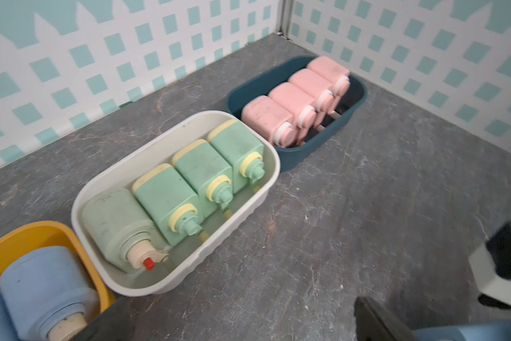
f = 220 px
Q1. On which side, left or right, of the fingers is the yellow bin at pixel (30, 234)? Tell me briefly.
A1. Going by the photo, left.

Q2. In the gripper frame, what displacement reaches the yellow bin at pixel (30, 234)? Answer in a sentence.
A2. It's 23.2 cm to the left, 6.9 cm down and 13.7 cm forward.

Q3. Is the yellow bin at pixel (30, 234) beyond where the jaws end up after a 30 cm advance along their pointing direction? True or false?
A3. False

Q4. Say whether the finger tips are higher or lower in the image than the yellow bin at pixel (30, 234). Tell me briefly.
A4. The finger tips are lower in the image.

